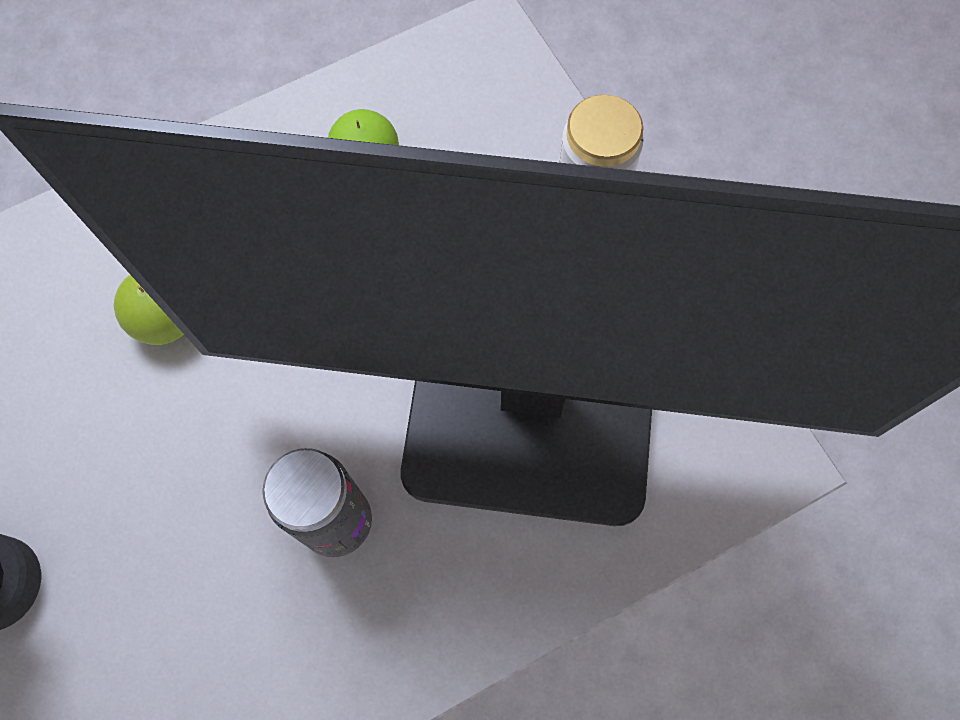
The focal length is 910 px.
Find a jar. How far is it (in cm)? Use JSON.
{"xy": [317, 502], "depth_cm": 66.5}
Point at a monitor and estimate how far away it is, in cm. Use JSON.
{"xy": [521, 293], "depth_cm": 54.8}
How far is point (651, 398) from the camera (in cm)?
70.7
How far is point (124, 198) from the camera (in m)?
0.497
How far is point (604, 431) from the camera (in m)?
0.823
